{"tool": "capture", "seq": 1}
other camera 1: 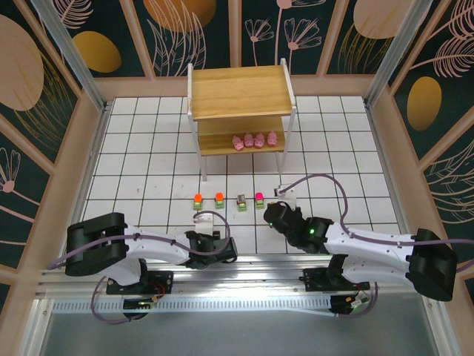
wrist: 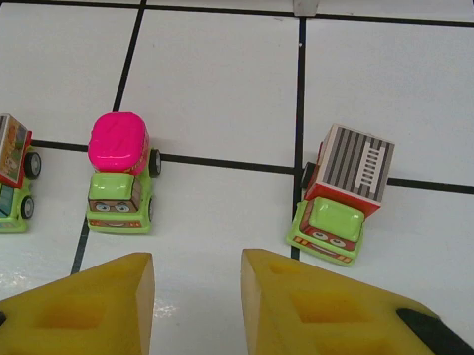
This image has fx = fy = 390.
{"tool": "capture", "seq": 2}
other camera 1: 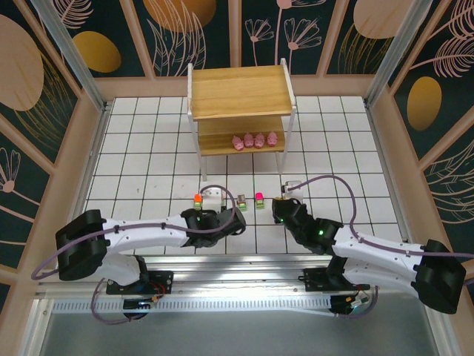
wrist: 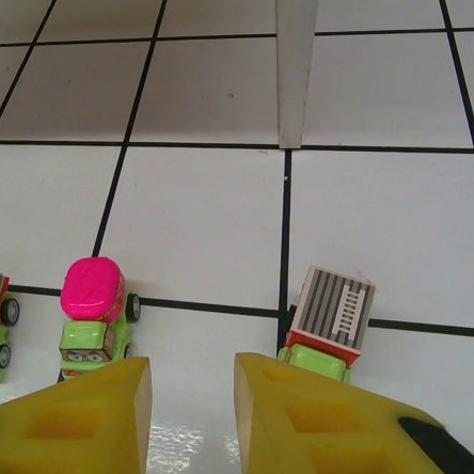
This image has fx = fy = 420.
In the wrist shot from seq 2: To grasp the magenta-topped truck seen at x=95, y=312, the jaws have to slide left.
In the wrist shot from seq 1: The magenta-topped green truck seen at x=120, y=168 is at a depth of 0.170 metres.
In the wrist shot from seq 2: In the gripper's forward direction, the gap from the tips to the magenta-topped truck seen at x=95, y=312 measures 0.074 metres.
